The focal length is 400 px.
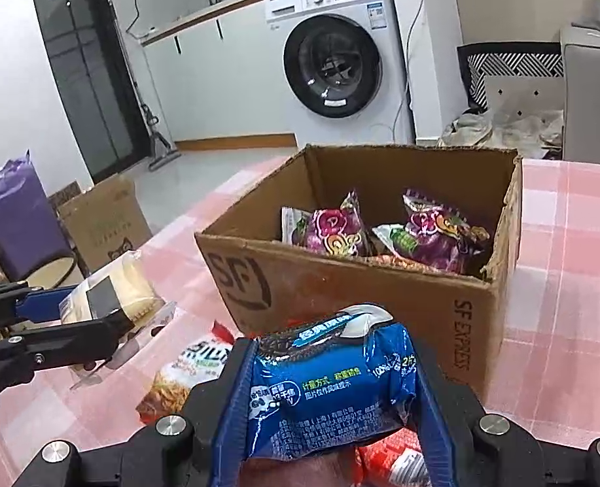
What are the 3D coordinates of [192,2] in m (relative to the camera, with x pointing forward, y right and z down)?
(3.008, -0.990, -2.122)

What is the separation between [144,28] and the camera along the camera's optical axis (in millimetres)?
2764

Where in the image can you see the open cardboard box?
(365, 302)

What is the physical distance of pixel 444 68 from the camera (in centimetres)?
190.6

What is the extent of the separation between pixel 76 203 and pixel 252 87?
4.912 ft

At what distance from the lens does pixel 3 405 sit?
32.2cm

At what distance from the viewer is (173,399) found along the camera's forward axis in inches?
8.55

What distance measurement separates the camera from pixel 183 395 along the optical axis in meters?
0.215

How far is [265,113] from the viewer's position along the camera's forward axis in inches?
101.61

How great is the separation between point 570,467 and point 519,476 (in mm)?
18

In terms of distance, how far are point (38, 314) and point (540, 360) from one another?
34.7cm

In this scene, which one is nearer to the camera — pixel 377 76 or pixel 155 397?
pixel 155 397

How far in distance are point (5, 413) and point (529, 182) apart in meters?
0.671

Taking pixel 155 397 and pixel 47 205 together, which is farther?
pixel 47 205

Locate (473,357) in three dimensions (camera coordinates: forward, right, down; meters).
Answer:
(0.196, 0.093, 0.061)

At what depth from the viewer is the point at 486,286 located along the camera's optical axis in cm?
17.0

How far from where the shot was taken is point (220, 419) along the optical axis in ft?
0.274

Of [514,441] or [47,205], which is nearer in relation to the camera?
[514,441]
